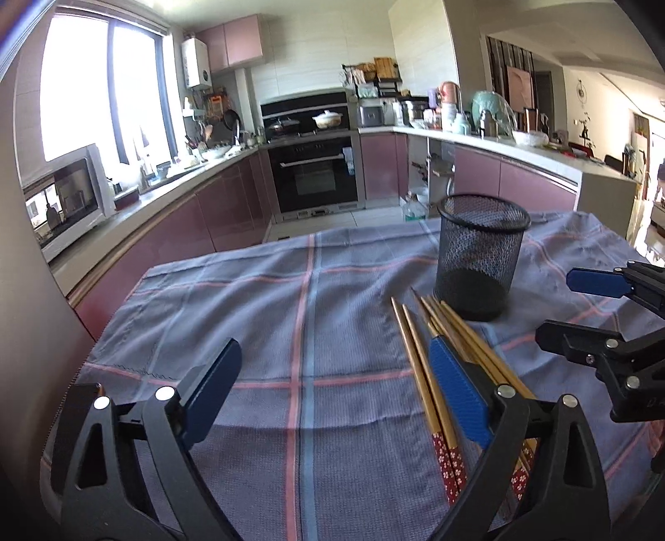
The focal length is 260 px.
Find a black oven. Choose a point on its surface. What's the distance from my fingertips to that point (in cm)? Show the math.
Where the fingertips would meet: at (334, 335), depth ~ 13.1 cm
Black oven: at (315, 173), depth ~ 225.9 cm
Ahead = object depth - fingertip depth = 225.9 - 13.1 = 212.8 cm
Right of the fingertips ~ -18.2 cm
Down from the fingertips ~ -91.7 cm
Straight-line distance = sqrt(ahead**2 + right**2 + down**2) = sqrt(212.8**2 + (-18.2)**2 + (-91.7)**2) = 232.4 cm
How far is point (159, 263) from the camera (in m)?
0.608
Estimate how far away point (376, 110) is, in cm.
204.4
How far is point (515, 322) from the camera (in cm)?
20.4
